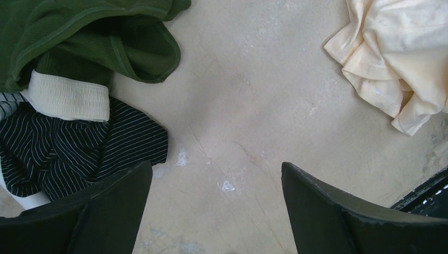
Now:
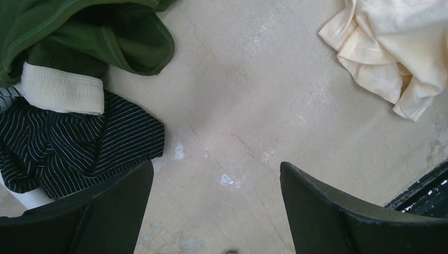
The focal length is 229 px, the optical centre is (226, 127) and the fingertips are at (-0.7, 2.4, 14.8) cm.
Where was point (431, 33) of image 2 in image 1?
[437, 55]
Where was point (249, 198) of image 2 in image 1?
[249, 204]
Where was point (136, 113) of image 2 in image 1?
[140, 120]
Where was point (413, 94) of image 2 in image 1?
[412, 111]
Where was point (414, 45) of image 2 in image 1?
[419, 64]
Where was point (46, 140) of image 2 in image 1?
[49, 145]
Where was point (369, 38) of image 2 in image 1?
[375, 55]
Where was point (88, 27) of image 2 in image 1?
[97, 37]
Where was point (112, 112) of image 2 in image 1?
[116, 118]
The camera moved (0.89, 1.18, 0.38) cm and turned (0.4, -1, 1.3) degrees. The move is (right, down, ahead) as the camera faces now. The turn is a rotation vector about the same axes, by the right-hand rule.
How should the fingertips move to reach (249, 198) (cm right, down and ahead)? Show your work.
Same point in image 1: (249, 204)
Lens distortion: small
With the camera's turn undone = (249, 204) rotated by (-0.4, 1, -1.3) degrees = (255, 205)
Disparity in y = 205 − 198 = 7 px, too small to triangulate
Depth ≈ 30.1 cm
Right of the camera ≈ 2.9 cm
Down from the camera ≈ 9.2 cm
Offset = (right, down, depth) − fingertips = (2.9, 9.2, 30.1) − (-0.7, 2.4, 14.8) = (3.6, 6.8, 15.3) cm
Is that point where the fingertips would close? no
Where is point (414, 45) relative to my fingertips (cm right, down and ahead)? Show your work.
Same point in image 1: (419, 64)
Lens distortion: small, but the parallax is too slight for a reliable depth
Depth ≈ 22.3 cm
Right of the camera ≈ 18.6 cm
Down from the camera ≈ -8.2 cm
Offset = (right, down, depth) − fingertips = (18.6, -8.2, 22.3) − (-0.7, 2.4, 14.8) = (19.3, -10.6, 7.5) cm
Is that point where the fingertips would close? no
